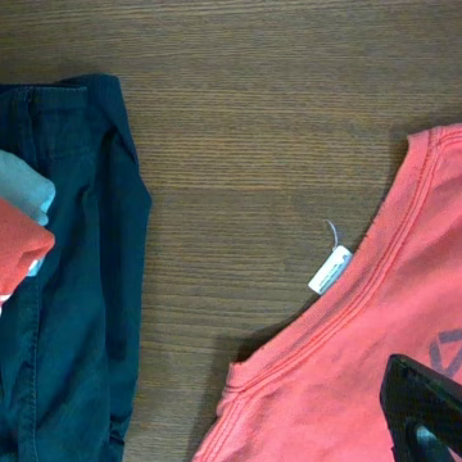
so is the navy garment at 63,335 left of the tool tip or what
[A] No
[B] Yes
B
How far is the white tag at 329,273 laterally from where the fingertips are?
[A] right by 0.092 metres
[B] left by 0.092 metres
A
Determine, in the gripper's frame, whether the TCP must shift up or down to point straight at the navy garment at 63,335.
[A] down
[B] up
A
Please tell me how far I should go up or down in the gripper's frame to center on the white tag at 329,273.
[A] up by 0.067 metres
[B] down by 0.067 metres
B
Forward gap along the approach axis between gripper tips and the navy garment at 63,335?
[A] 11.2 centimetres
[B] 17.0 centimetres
A
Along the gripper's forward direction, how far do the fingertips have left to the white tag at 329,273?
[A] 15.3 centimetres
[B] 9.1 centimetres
A
